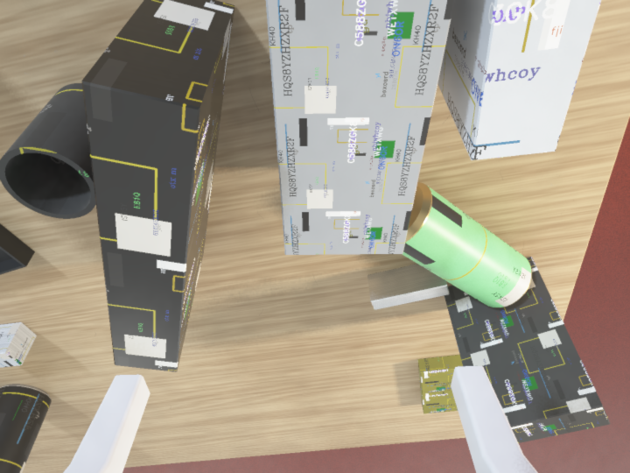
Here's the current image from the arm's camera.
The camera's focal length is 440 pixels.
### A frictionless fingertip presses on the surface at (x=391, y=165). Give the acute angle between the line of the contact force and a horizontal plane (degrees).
roughly 90°

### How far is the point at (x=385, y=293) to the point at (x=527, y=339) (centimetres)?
roughly 12.1cm

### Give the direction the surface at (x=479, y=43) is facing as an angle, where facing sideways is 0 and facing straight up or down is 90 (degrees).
roughly 0°

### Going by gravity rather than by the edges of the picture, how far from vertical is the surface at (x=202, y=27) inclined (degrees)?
roughly 0°

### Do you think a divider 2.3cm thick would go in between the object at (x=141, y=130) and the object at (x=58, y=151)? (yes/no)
no

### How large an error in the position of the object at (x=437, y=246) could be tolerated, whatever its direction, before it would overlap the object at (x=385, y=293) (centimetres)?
roughly 0.5cm

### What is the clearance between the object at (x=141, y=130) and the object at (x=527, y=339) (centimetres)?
roughly 23.3cm

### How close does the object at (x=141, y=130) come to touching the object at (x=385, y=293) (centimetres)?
roughly 15.3cm

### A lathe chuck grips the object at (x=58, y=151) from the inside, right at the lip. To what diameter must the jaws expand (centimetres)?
roughly 4.5cm

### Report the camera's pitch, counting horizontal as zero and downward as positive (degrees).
roughly 45°

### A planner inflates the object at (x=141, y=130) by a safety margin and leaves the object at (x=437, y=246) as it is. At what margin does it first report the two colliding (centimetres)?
roughly 13.0cm

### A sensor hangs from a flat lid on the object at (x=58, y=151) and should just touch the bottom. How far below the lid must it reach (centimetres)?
roughly 6.8cm

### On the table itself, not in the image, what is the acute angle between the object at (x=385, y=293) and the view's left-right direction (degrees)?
roughly 19°

